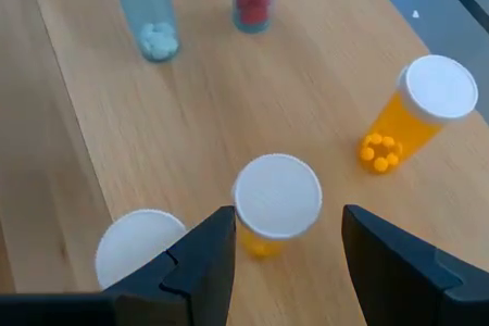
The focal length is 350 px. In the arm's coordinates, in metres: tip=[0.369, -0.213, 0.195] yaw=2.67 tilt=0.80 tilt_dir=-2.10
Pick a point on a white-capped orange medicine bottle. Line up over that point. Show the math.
White-capped orange medicine bottle: pixel (276, 204)
Going straight down, the gripper lands at: (295, 218)
Offset right in the image ~ -0.006 m
Offset up in the image ~ 0.001 m
Image right, in the arm's axes = (cos(yaw), sin(yaw)) = (cos(2.67), sin(2.67)) = (-0.891, 0.454)
Image up, in the arm's axes = (-sin(yaw), cos(yaw)) = (-0.454, -0.891)
Move = offset right * image right + offset up * image up = -0.006 * (-0.891, 0.454) + 0.001 * (-0.454, -0.891) = (0.005, -0.004) m
Target = tip + move = (0.369, -0.213) + (0.005, -0.004) = (0.374, -0.217) m
Length of the move = sqrt(0.005**2 + (-0.004)**2) = 0.006 m
Lined up before moving (within 0.02 m)? 0.006 < 0.02, so yes
